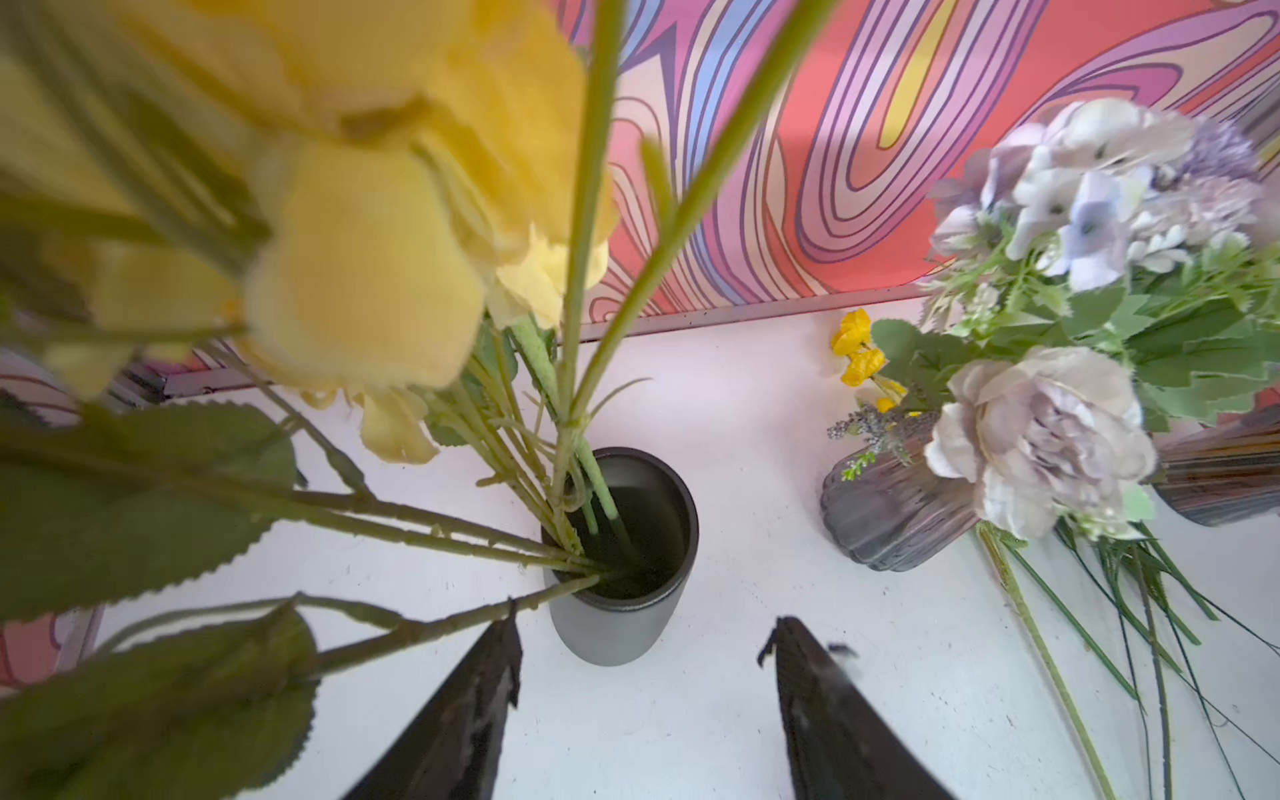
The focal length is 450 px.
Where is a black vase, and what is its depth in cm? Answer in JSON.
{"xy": [655, 493], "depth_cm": 22.3}
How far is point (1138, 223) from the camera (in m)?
0.189
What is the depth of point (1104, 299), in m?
0.173
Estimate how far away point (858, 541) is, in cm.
38.9
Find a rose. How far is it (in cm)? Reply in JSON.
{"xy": [1037, 435], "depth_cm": 15.5}
